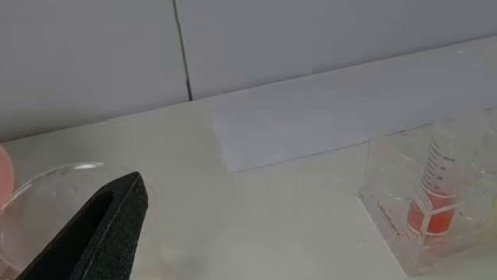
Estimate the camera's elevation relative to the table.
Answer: 32.5 cm
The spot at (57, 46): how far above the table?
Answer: 8.1 cm
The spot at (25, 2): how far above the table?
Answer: 12.2 cm
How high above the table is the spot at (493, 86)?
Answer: 0.0 cm
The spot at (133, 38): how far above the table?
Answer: 7.5 cm
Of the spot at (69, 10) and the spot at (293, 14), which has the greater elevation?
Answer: the spot at (69, 10)
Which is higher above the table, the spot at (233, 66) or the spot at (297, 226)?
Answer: the spot at (233, 66)
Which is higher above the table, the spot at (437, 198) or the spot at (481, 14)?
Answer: the spot at (437, 198)
